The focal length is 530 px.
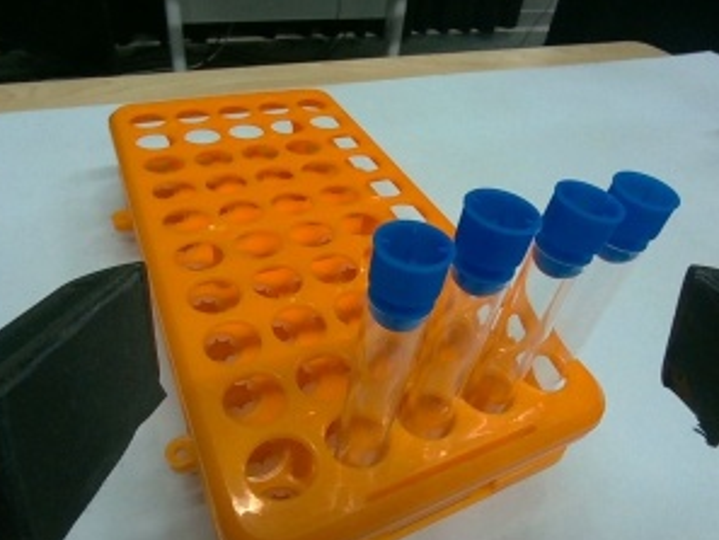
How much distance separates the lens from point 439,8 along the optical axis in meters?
2.37

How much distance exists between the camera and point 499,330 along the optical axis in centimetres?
15.1

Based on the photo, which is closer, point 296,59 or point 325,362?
point 325,362

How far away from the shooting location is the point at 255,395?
0.16 meters

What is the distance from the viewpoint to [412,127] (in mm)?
400

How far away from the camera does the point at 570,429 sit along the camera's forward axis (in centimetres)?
16.2

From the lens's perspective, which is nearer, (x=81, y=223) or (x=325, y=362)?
(x=325, y=362)

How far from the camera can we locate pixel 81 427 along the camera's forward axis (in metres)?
0.07

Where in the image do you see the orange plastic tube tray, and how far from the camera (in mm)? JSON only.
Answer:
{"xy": [260, 238], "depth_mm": 211}

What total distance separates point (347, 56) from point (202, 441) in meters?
2.17

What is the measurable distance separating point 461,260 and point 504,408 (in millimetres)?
69

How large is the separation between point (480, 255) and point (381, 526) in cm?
8.0

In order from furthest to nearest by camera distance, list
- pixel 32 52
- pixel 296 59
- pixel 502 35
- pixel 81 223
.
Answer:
pixel 502 35
pixel 296 59
pixel 32 52
pixel 81 223

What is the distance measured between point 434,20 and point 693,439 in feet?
8.22

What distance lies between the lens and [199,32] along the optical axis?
78.22 inches

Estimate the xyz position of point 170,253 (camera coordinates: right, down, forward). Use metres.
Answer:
(-0.070, -0.006, 0.195)

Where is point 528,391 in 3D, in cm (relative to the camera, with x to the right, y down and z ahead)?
(5.4, 3.8, 16.6)

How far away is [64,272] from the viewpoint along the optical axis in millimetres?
249
